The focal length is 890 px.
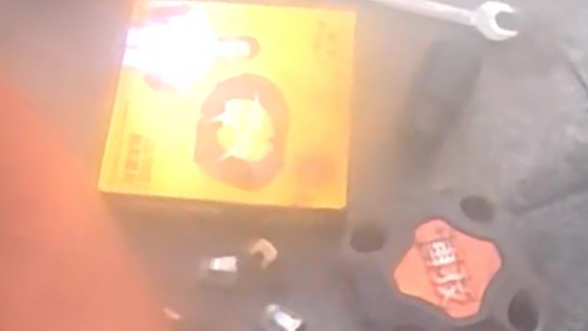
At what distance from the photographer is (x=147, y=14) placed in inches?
23.64

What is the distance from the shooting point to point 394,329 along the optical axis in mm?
502

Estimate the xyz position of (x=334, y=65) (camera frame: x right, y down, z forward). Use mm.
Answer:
(26, -64, 576)

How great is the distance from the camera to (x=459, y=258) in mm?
510

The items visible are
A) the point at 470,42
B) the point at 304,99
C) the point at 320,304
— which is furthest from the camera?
the point at 470,42

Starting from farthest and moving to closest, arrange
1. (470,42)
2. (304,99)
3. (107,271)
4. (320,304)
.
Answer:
(470,42) > (304,99) > (320,304) > (107,271)

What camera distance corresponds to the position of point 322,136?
55.2 cm

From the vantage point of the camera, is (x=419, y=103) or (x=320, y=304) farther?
(x=419, y=103)

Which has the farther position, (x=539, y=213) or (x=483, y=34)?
(x=483, y=34)

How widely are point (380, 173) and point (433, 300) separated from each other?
3.98 inches

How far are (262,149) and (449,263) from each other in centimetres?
13.2

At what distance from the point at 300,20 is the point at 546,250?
0.710ft

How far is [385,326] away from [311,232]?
6.9 cm

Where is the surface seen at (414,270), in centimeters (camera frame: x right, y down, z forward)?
(6.8, 5.9, 50.6)

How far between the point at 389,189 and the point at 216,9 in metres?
0.170

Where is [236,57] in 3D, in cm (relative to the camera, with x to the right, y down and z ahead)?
(-3.8, -7.0, 58.3)

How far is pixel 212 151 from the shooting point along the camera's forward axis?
0.547 metres

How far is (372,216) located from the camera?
53.7 centimetres

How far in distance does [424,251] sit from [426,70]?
0.501 ft

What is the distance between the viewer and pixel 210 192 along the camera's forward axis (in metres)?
0.537

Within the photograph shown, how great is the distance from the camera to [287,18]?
599mm

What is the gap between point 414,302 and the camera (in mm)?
502
